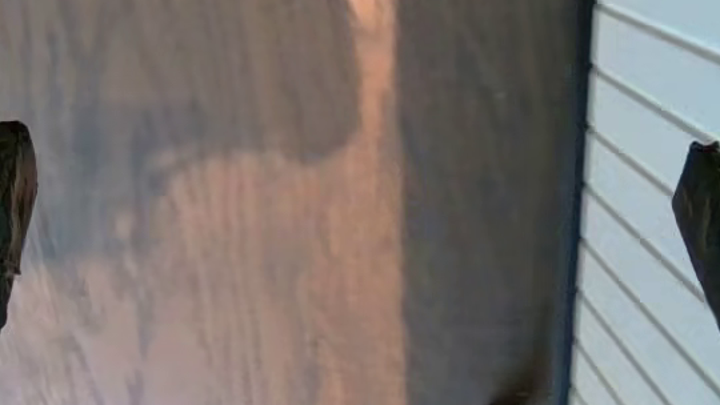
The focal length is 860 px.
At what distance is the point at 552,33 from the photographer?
413 mm

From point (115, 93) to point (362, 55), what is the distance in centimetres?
11.6

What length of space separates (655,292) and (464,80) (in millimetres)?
175

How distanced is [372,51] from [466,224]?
4.07 inches

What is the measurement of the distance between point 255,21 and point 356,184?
9.4 cm

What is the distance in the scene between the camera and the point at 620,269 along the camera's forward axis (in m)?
0.292

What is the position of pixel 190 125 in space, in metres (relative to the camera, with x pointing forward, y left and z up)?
(0.400, 0.081, 0.036)

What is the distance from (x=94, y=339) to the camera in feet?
1.428

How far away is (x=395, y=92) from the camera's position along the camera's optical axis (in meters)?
0.411

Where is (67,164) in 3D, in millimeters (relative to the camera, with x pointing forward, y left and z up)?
(398, 140, 18)

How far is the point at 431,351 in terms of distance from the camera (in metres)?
0.470

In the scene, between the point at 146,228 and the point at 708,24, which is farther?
the point at 146,228

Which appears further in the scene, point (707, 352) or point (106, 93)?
point (106, 93)

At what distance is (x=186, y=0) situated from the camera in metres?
0.379

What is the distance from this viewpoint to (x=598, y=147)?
0.990 ft

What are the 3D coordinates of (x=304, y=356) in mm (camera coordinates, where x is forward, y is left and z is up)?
(459, 31, -83)

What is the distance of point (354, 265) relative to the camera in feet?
1.451

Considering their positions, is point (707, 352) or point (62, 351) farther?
point (62, 351)

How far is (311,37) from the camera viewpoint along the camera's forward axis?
39.5 centimetres

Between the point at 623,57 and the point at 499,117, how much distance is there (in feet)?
0.490

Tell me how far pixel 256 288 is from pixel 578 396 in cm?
17.1
